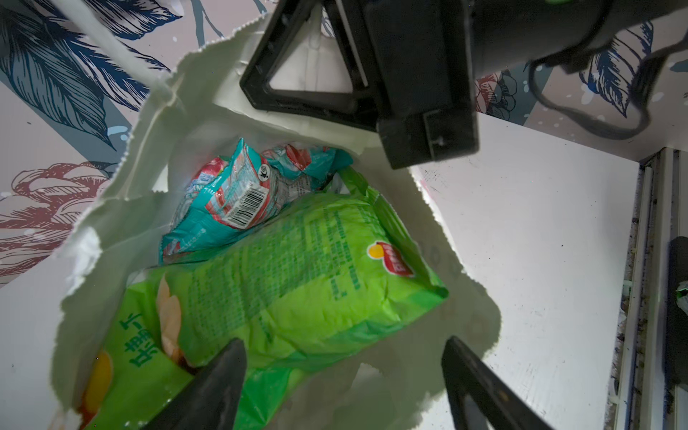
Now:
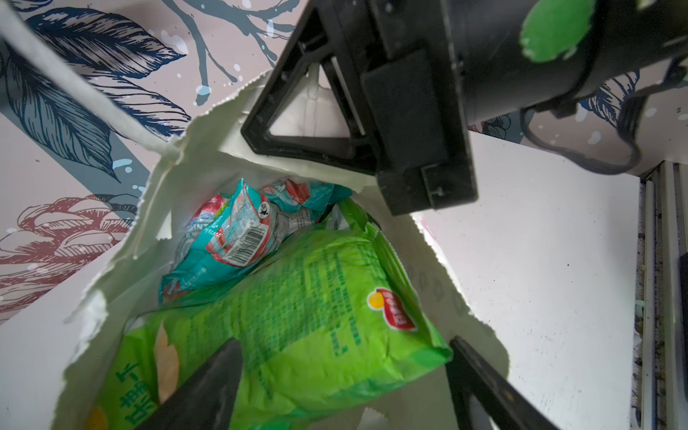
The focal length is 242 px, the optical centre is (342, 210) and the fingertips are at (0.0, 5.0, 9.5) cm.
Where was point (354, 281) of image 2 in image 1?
[354, 235]
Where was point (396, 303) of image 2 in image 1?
[395, 254]
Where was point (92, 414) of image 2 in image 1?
[98, 357]
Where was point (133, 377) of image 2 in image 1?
[137, 326]
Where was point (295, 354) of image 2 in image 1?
[295, 299]
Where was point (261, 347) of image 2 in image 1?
[261, 295]
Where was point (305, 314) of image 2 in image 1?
[305, 264]
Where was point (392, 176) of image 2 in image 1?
[393, 124]
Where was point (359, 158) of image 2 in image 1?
[361, 113]
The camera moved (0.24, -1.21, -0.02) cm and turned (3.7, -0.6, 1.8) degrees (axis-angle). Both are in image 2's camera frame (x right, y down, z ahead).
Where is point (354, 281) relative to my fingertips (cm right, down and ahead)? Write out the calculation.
Same point in image 1: (354, 235)
Lens distortion: small, but non-square pixels can throw off triangulation
Estimated depth ~ 10.8 cm
Right of the camera ~ 0.5 cm
Down from the camera ~ 3.0 cm
From the fingertips = (right, down, depth) - fingertips = (0.5, 3.0, 10.8) - (0.0, 5.0, 9.5) = (0.5, -2.0, 1.3) cm
Is that point where the fingertips would close? no
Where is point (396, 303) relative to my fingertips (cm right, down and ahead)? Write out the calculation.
Same point in image 1: (395, 254)
Lens distortion: small
Corrected for the turn = (395, 254) rotated by (-3.7, 0.6, -1.8) degrees = (400, 269)
Disparity in y = 269 - 303 = -34 px
Pixels from centre = 269 - 210 = 59 px
Depth = (focal length * move down - pixels from centre * move ahead) / disparity = (242 * (-1.21) - 59 * (-0.02)) / (-34) = (-292.82 - (-1.18)) / (-34) = -291.64 / (-34) = 8.6 cm
Right of the camera ~ 1.9 cm
Down from the camera ~ 3.1 cm
From the fingertips = (right, down, depth) - fingertips = (1.9, 3.1, 8.6) - (0.0, 5.0, 9.5) = (1.9, -1.9, -0.9) cm
Is that point where the fingertips would close? no
